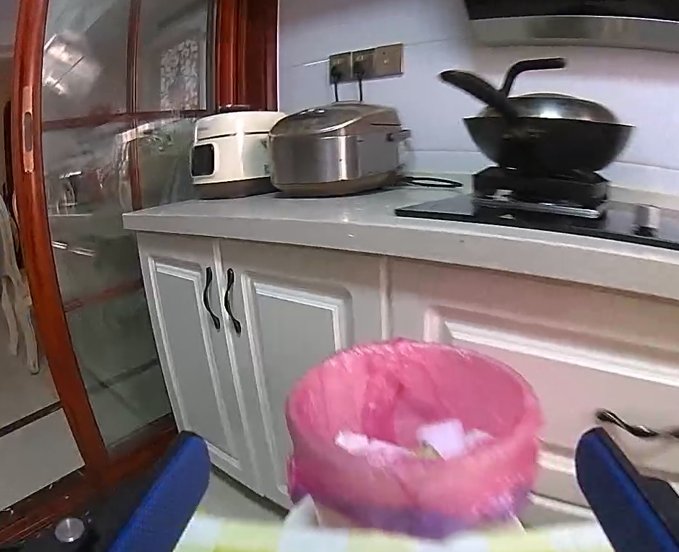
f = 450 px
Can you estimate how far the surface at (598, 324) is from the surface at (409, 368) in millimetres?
Close to 227 millimetres.
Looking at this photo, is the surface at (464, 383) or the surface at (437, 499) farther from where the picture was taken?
The surface at (464, 383) is the farther one.
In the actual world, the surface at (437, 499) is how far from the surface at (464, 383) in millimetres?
Best guess: 194 millimetres.
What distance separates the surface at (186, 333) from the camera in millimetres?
The camera is 1005 millimetres from the surface at (186, 333).
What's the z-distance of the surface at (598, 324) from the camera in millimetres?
Around 436 millimetres.
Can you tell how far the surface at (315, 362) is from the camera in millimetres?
Estimated at 747 millimetres.
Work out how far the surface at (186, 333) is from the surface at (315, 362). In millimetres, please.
It comes to 412 millimetres.
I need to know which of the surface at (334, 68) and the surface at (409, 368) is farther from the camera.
It would be the surface at (334, 68).
